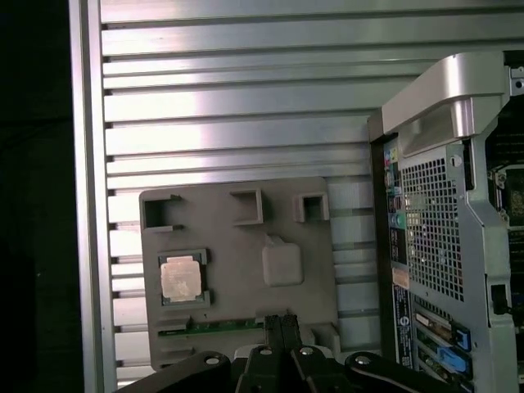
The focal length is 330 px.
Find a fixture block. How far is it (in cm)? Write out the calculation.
Position in the image: (246, 237)
Endpoints: (145, 278), (333, 266)
Apparent span = √((333 - 145)² + (278 - 266)²) = 188 px
True span ≈ 21.6 cm
Depth = focal length × true span / apparent span = 330 × 21.6 / 188 = 37.9 cm
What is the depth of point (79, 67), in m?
0.380
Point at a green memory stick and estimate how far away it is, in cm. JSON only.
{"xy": [222, 325], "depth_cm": 35.8}
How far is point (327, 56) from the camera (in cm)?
38.8
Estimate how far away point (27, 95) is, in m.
1.203
